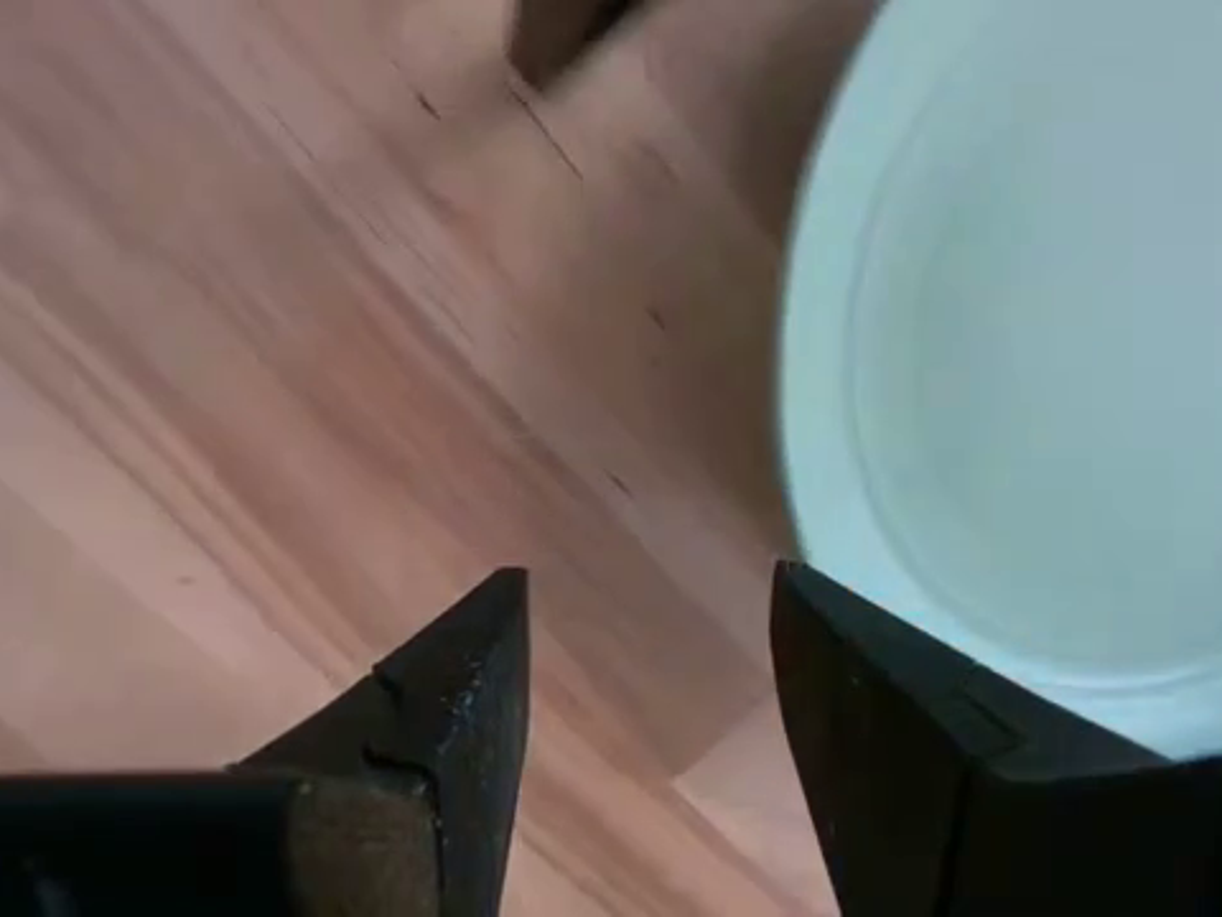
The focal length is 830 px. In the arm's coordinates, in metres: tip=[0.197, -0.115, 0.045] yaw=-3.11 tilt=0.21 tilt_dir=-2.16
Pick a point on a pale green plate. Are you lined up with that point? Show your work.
Pale green plate: at (1095, 357)
Spot straight below the gripper: (596, 498)
Error right in the picture ≈ 0.107 m
Error up in the picture ≈ 0.028 m
Picture right, in the arm's axes = (cos(yaw), sin(yaw)) = (cos(-3.11), sin(-3.11)) = (-1.000, -0.032)
Picture up, in the arm's axes = (-sin(yaw), cos(yaw)) = (0.032, -1.000)
Move = error right × picture right + error up × picture up = 0.107 × (-1.000, -0.032) + 0.028 × (0.032, -1.000) = (-0.106, -0.031) m
Target = tip + move = (0.197, -0.115) + (-0.106, -0.031) = (0.091, -0.146) m
Distance to move = √((-0.106)² + (-0.031)²) = 0.110 m
Lined up (within 0.02 m)? 0.110 ≥ 0.02, so no
